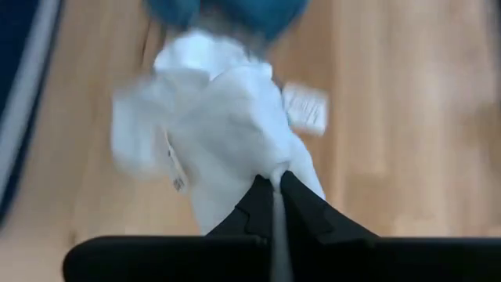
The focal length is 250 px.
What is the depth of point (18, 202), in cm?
20.6
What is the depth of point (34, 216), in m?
0.205
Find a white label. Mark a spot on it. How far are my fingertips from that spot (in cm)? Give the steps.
Where the fingertips would meet: at (276, 188), depth ≈ 11.0 cm
White label: at (305, 99), depth ≈ 25.2 cm
Ahead = object depth − fingertip depth = 25.2 − 11.0 = 14.2 cm
Right of the fingertips ≈ 4.2 cm
Down from the fingertips ≈ -6.3 cm
Total distance = √(ahead² + right² + down²) = √(14.2² + 4.2² + (-6.3)²) = 16.1 cm
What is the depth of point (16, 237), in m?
0.200
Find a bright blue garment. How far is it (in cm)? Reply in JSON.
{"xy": [267, 16], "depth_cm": 23.0}
